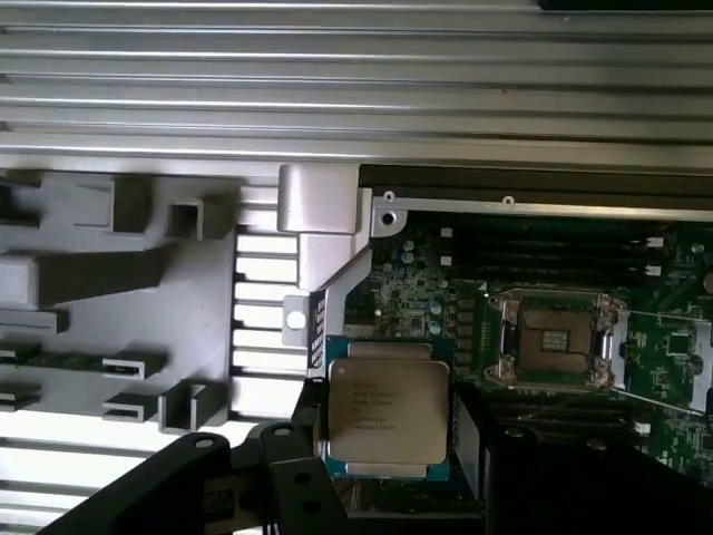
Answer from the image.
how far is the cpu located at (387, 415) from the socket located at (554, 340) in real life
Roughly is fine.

About 9 inches.

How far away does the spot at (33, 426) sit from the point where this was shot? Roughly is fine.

Roughly 15 inches from the viewpoint.

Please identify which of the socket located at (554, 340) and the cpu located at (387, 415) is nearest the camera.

The cpu is closer to the camera.

